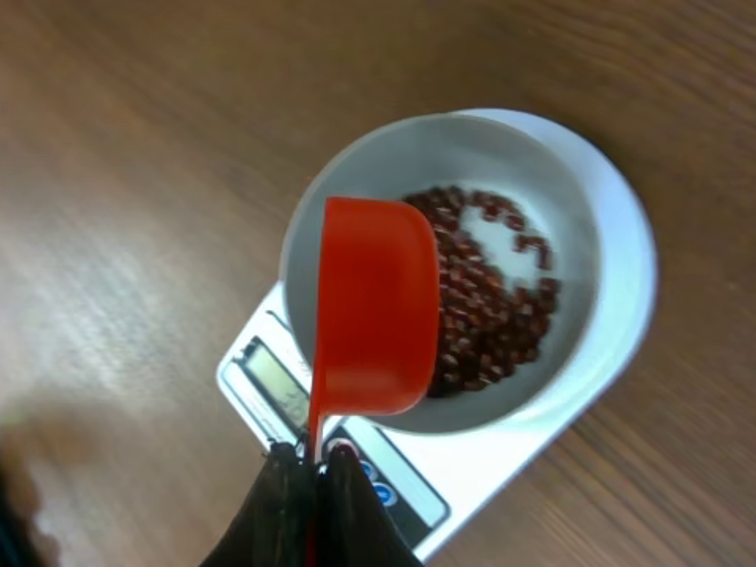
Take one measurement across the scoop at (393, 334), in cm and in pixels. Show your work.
Actual size ~ 2.4 cm
Edges: (316, 329), (437, 337)
Apparent size = sqrt((437 - 316)**2 + (337 - 329)**2) = 121 px
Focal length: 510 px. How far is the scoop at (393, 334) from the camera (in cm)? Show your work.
Distance = focal length * actual size / apparent size = 510 * 2.4 / 121 = 10.1 cm
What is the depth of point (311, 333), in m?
0.214
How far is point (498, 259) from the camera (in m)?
0.218
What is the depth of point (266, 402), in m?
0.291
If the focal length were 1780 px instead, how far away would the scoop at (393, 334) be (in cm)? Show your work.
Distance = focal length * actual size / apparent size = 1780 * 2.4 / 121 = 35.3 cm
